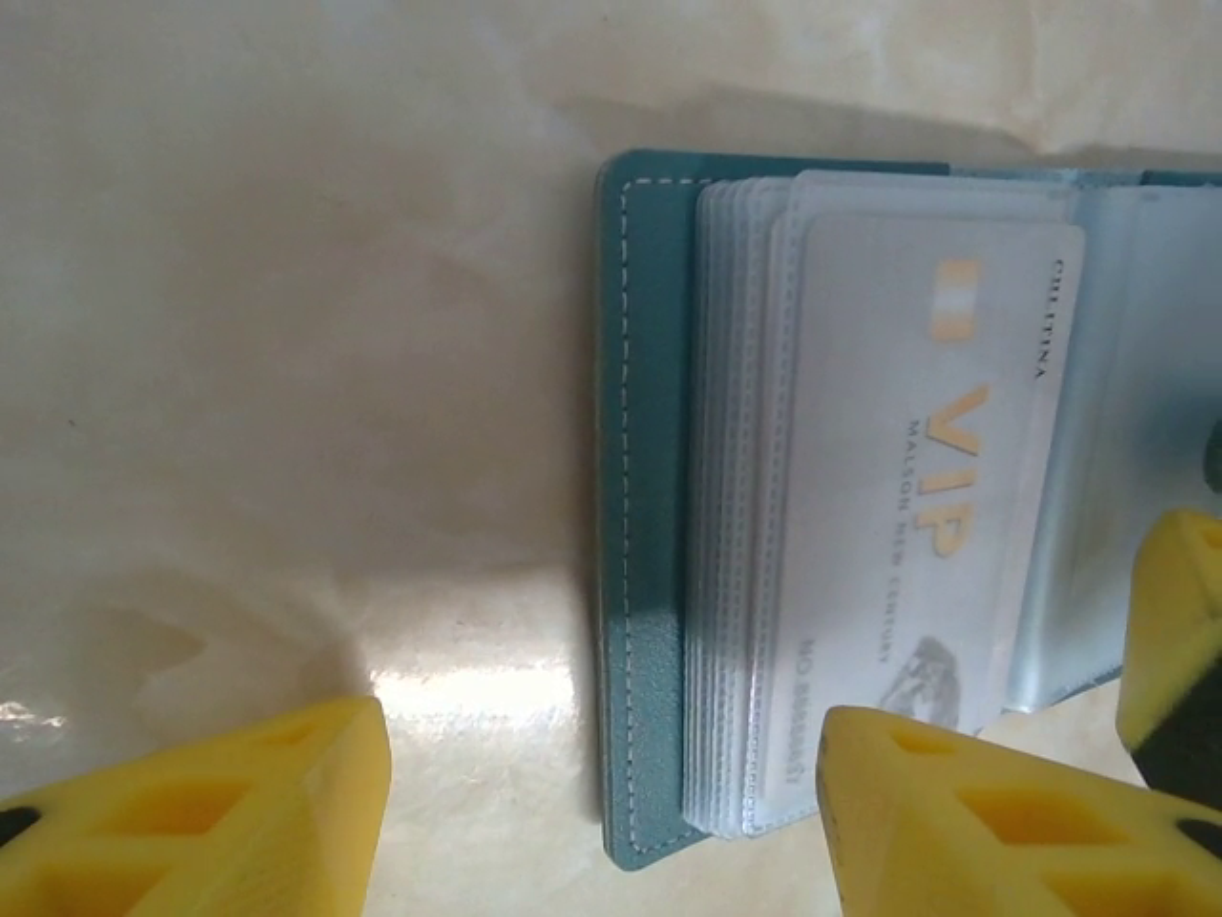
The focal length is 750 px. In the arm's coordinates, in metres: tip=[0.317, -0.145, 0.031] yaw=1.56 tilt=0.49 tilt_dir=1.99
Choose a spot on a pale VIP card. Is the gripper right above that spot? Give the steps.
Pale VIP card: pixel (936, 499)
Going straight down, the gripper lands at: (549, 670)
Error right in the image: about 0.056 m
Error up in the image: about 0.024 m
Image right, in the arm's axes = (cos(yaw), sin(yaw)) = (cos(1.56), sin(1.56)) = (0.011, 1.000)
Image up, in the arm's axes = (-sin(yaw), cos(yaw)) = (-1.000, 0.011)
Move = error right * image right + error up * image up = 0.056 * (0.011, 1.000) + 0.024 * (-1.000, 0.011) = (-0.023, 0.056) m
Target = tip + move = (0.317, -0.145) + (-0.023, 0.056) = (0.294, -0.089) m
Distance to move = sqrt((-0.023)^2 + 0.056^2) = 0.061 m
Lined up (within 0.02 m)? 0.061 >= 0.02, so no
